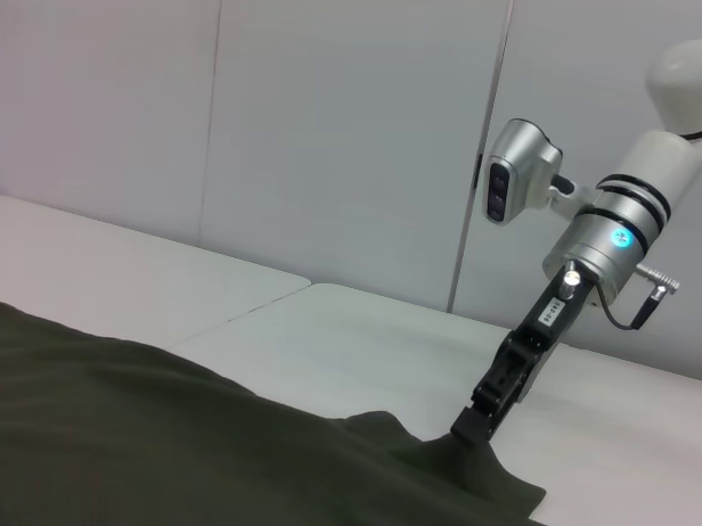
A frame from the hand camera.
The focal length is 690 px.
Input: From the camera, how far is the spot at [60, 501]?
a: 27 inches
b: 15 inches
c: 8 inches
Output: b
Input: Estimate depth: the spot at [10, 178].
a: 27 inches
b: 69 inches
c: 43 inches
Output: c
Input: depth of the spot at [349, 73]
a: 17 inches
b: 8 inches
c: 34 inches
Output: c
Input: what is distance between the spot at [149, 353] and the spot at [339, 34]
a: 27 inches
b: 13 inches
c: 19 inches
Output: c
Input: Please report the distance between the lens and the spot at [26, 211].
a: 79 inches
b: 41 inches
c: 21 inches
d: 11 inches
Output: b
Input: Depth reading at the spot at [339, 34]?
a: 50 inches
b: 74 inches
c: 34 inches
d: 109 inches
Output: c
